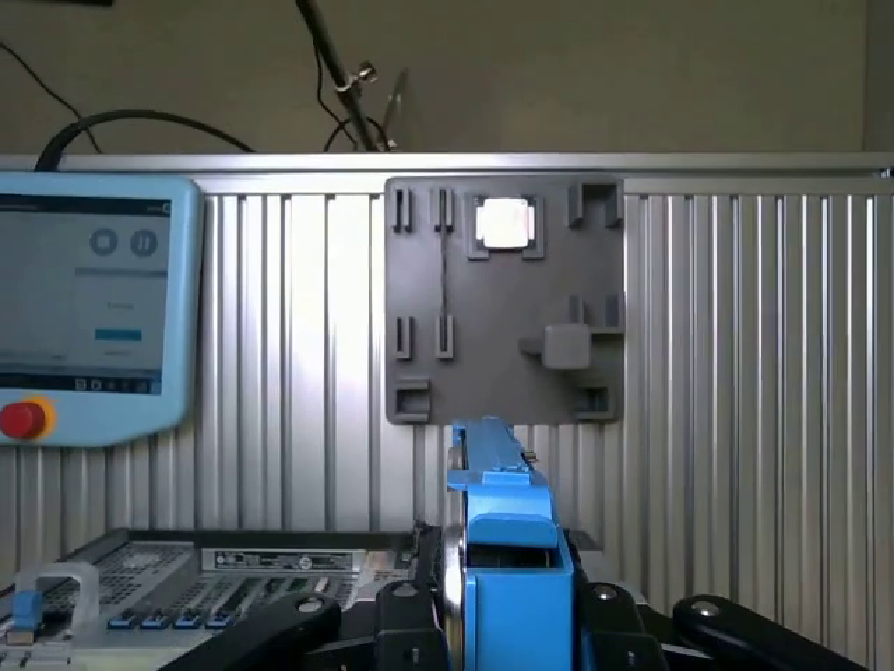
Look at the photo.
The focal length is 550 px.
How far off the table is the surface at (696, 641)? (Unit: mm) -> 386mm
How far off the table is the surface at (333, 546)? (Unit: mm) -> 20mm
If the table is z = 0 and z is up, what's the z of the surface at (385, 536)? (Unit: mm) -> 19mm
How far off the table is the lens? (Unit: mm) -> 488mm
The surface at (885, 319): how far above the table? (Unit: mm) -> 0mm
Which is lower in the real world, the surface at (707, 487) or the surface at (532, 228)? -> the surface at (707, 487)
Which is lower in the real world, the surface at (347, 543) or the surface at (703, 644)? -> the surface at (347, 543)
